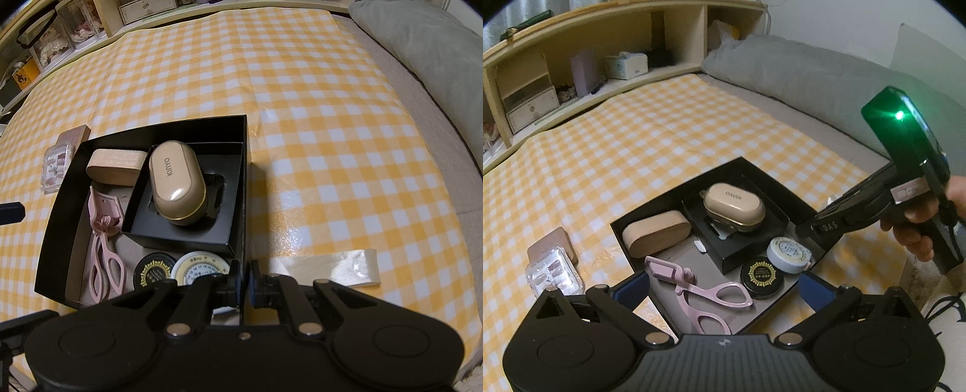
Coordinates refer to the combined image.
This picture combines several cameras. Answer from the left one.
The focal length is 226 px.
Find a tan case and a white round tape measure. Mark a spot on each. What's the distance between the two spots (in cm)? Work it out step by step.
Tan case: pixel (176, 184), depth ~ 15.6 cm
White round tape measure: pixel (201, 266), depth ~ 16.7 cm
Offset across the image ~ 6.5 cm
Depth offset = 16.7 - 15.6 = 1.1 cm
Distance = sqrt(offset across the image**2 + depth offset**2) = sqrt(6.5**2 + 1.1**2) = 6.6 cm
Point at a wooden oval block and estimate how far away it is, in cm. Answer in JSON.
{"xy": [116, 167], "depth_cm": 20.5}
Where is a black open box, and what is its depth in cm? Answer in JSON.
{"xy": [60, 192], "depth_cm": 17.2}
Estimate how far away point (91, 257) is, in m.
0.203
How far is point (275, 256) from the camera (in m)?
0.193
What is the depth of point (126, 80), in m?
0.329
